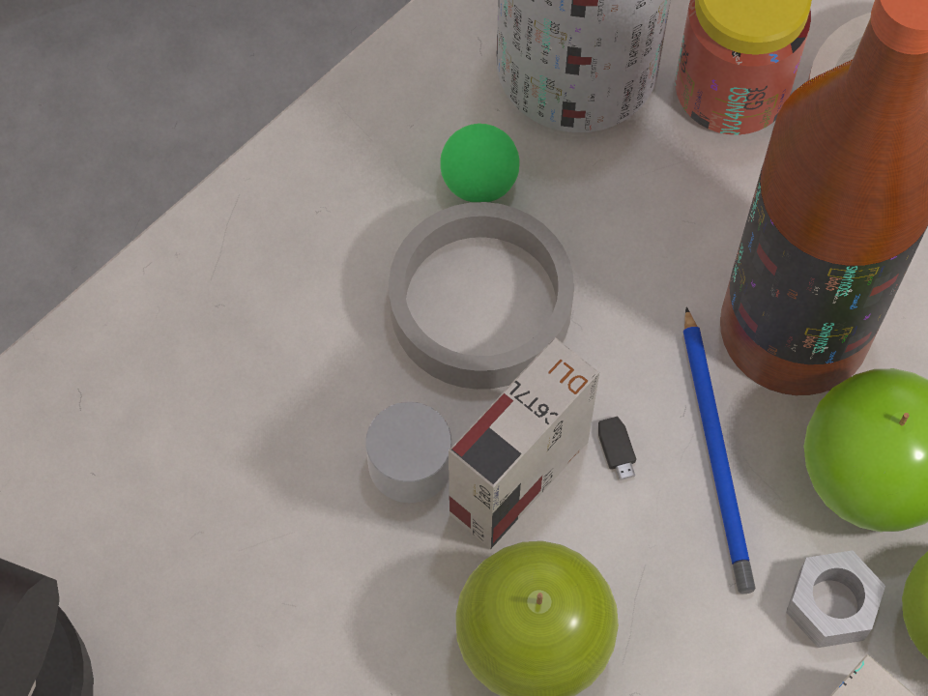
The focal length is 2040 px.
What's the distance between the plug near column 617, row 447 and the pen near column 718, row 456? [cm] Round it.

5 centimetres

What's the distance between the spot at pixel column 94, row 543 and the nut near column 847, row 575? [cm] Round it.

36 centimetres

What's the distance between the box near column 521, row 443 and the spot at pixel column 791, row 0? [cm] Round it.

26 centimetres

What's the distance between the spot at pixel column 747, row 101 and the spot at pixel column 478, row 445? [cm] Round it.

25 centimetres

What's the distance between the spot at pixel column 521, row 358 and the spot at pixel column 437, row 111? [cm] Round it.

16 centimetres

What is the distance between the camera and the nut near column 847, row 575? [cm] Round it.

96 centimetres

Depth reading at the pen near column 718, row 456? [cm] Round it.

99 centimetres

